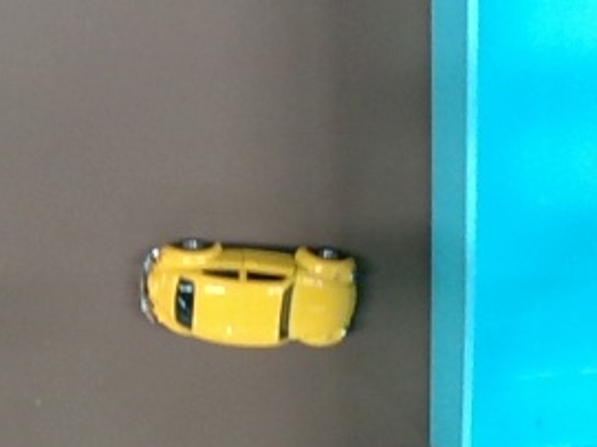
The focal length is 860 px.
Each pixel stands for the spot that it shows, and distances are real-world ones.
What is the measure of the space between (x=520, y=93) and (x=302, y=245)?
13.1 cm

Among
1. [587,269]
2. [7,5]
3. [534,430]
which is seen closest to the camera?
[7,5]

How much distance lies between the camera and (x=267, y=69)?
0.41 m

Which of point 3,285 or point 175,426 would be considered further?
point 175,426

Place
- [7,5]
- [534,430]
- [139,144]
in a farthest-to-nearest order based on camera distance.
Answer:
[534,430] → [139,144] → [7,5]

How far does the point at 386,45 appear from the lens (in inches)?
16.17

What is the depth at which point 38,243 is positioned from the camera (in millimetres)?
430

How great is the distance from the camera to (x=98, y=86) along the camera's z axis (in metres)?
0.41

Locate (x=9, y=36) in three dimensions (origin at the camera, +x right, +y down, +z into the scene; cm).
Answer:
(-13.8, -9.0, 39.2)

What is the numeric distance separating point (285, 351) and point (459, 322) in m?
0.12

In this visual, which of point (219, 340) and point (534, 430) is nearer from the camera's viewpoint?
point (219, 340)

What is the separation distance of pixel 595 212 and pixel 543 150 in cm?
4.4

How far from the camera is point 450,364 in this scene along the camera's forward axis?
39.4 centimetres

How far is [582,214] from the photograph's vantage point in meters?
0.45

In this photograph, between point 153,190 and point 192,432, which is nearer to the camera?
point 153,190

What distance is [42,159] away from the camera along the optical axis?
16.34 inches

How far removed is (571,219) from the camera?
17.71 inches

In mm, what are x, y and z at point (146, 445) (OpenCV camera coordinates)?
(-85, 123, 476)

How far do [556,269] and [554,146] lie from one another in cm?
6.7

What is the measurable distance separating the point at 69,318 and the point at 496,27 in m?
0.26

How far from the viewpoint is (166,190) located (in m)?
0.43

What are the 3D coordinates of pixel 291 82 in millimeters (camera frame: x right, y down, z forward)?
(-4, -69, 413)

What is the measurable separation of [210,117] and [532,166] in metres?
0.16
